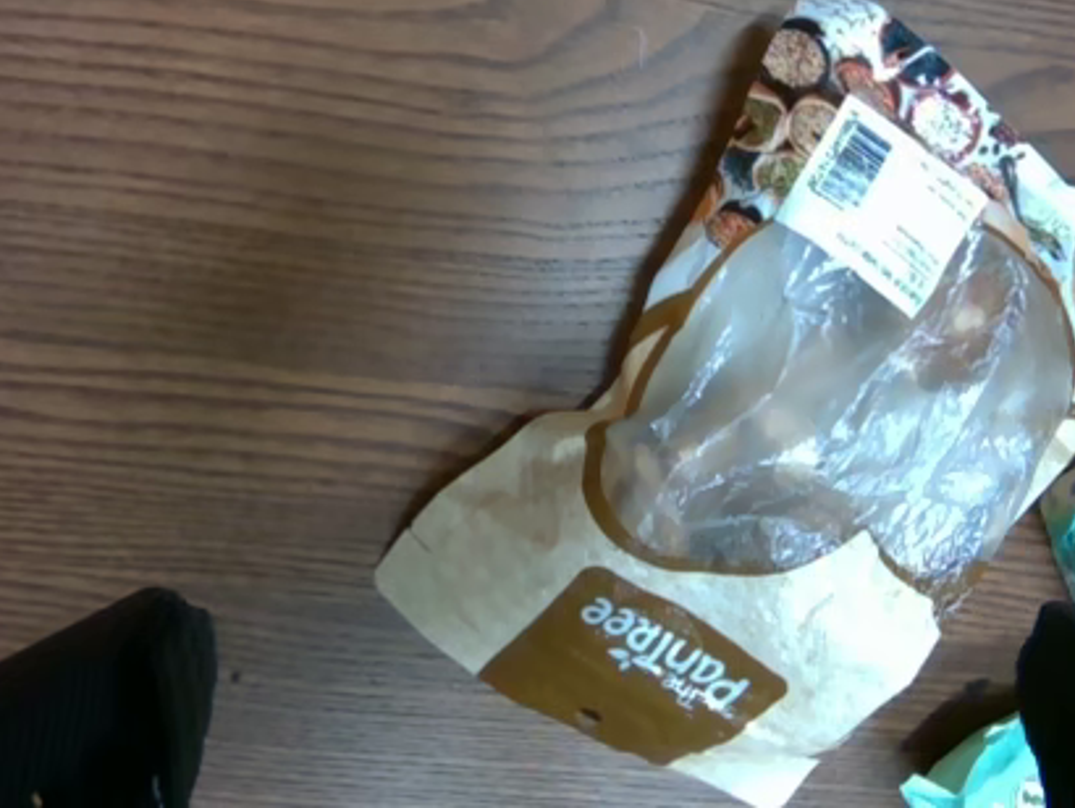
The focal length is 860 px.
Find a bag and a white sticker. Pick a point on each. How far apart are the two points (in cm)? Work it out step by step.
Bag: at (690, 567), depth ≈ 22.1 cm
White sticker: at (882, 205), depth ≈ 21.6 cm
Offset across the image ≈ 10.5 cm
Depth offset = 22.1 - 21.6 = 0.5 cm
Total distance = sqrt(offset across the image^2 + depth offset^2) = sqrt(10.5^2 + 0.5^2) = 10.5 cm
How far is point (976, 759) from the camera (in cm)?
27.0
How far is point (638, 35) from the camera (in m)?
0.26
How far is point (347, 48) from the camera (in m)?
0.25
